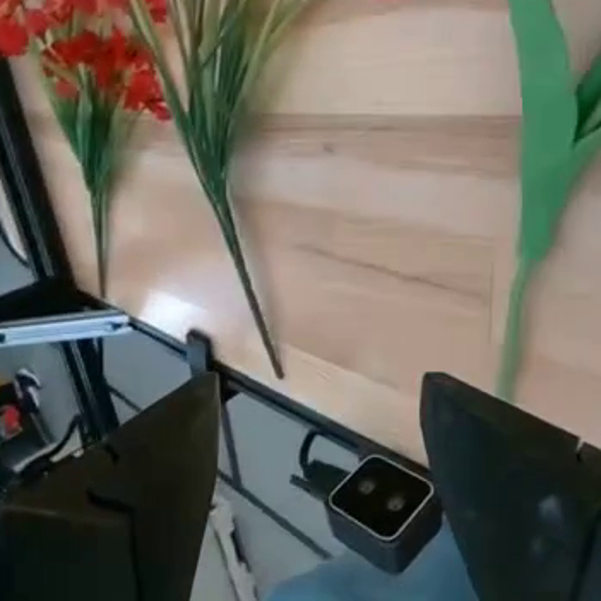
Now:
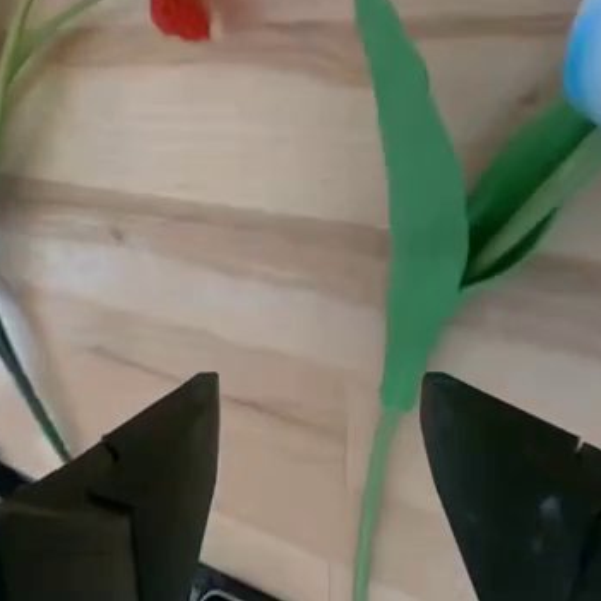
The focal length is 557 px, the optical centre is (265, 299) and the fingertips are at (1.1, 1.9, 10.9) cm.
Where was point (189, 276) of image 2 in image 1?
[377, 175]
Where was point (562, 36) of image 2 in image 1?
out of view
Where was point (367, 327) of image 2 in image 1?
[509, 197]
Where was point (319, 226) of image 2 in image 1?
[476, 121]
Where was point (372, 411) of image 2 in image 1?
[510, 268]
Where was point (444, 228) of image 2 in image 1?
[562, 98]
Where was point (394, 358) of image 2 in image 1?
[527, 218]
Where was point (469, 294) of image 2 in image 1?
[579, 152]
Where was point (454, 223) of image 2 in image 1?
[569, 92]
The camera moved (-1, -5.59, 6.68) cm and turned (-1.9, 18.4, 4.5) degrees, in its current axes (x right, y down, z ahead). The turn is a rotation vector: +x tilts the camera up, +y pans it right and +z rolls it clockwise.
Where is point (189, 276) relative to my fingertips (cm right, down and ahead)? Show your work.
Match in image 1: (377, 175)
Lens distortion: small
Corrected for the turn = (377, 175) rotated by (1.9, -18.4, -4.5) degrees = (186, 155)
Disparity in y = 155 − 276 = -121 px
Pixels from centre = 155 − 299 = -144 px
Depth = (focal length × move down − pixels from centre × move ahead) / disparity = (557 × (-5.59) − (-144) × 6.68) / (-121) = (-3113.63 − (-961.92)) / (-121) = -2151.71 / (-121) = 17.8 cm
Right of the camera = (x − centre x) × depth / focal length = (189 − 265) × 17.8 / 557 = -2.4 cm
Down from the camera = (y − centre y) × depth / focal length = (276 − 299) × 17.8 / 557 = -0.7 cm
Offset = (right, down, depth) − fingertips = (-2.4, -0.7, 17.8) − (1.1, 1.9, 10.9) = (-3.5, -2.6, 6.9) cm
Between the fingers? no
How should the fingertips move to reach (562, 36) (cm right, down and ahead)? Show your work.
Match in image 1: out of view, so can't triangulate
Depth ≈ 10.0 cm
Right of the camera = (x − centre x) × depth / focal length = (562 − 265) × 10.0 / 557 = 5.3 cm
Down from the camera = (y − centre y) × depth / focal length = (36 − 299) × 10.0 / 557 = -4.7 cm
Offset = (right, down, depth) − fingertips = (5.3, -4.7, 10.0) − (1.1, 1.9, 10.9) = (4.2, -6.6, -0.9) cm
Between the fingers? no
